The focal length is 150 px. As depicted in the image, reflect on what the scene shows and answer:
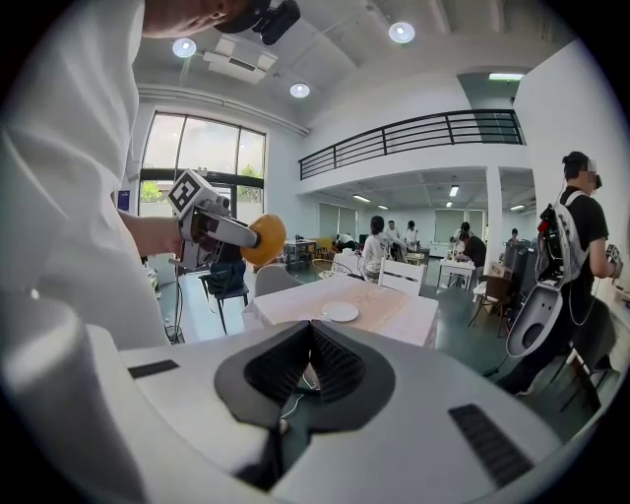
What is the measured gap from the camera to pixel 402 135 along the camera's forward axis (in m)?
2.673

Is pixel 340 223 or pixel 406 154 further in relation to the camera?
pixel 340 223

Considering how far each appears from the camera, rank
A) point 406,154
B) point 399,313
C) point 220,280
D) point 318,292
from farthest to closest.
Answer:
point 406,154 > point 220,280 > point 318,292 > point 399,313

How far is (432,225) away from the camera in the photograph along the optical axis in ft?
17.798

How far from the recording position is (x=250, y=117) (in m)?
3.609

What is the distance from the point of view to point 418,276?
38.56 inches

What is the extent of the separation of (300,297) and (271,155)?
5.151m

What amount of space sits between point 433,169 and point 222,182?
5.239 meters

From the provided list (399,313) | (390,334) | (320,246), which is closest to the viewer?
(390,334)

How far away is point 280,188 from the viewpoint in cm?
481.5

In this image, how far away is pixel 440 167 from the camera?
2.205m

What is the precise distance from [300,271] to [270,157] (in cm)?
381.0

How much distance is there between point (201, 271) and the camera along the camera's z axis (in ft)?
11.862

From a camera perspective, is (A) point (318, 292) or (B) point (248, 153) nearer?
(A) point (318, 292)

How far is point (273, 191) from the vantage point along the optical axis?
4676 millimetres

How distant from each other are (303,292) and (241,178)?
14.914 feet

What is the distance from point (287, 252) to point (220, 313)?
2.638 metres

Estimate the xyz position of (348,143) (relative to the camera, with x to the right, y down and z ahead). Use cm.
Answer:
(99.0, -304.0, 368.2)

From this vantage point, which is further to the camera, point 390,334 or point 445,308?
point 445,308

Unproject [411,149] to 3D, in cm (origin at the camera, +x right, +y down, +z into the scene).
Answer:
(214.8, -220.7, 256.4)

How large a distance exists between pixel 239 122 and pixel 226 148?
0.968 metres

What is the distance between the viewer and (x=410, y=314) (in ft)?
1.826

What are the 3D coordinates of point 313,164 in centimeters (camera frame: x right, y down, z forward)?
(-2.9, -292.3, 474.8)
